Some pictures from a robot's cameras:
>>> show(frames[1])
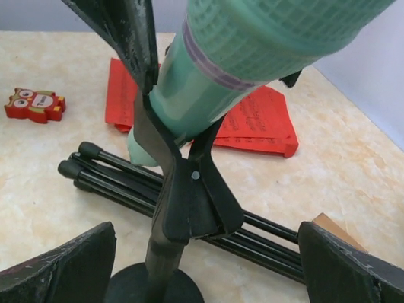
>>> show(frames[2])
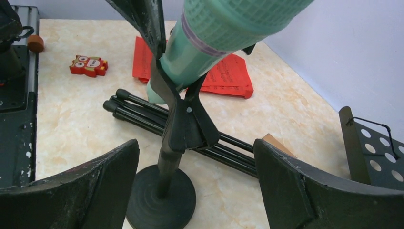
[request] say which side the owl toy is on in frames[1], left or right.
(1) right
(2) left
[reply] 2
